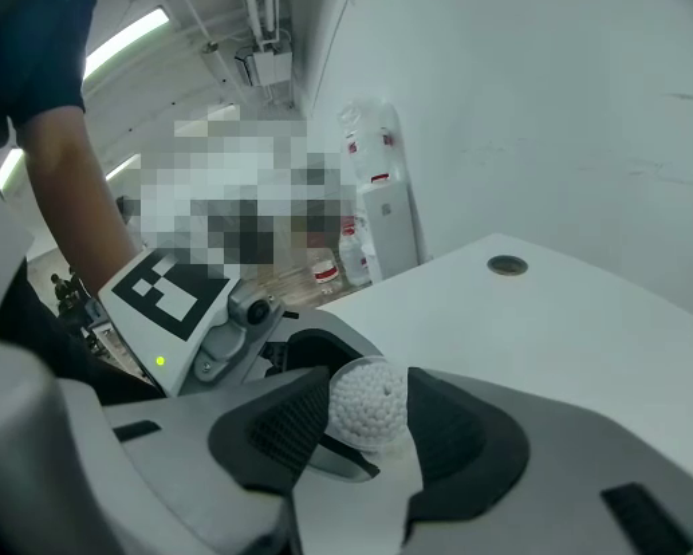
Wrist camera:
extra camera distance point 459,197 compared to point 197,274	61.4 centimeters
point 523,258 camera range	27.9 centimeters
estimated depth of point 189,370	10.0 centimeters
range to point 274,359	13.9 centimeters
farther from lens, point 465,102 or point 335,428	point 465,102
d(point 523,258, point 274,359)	39.9 centimeters
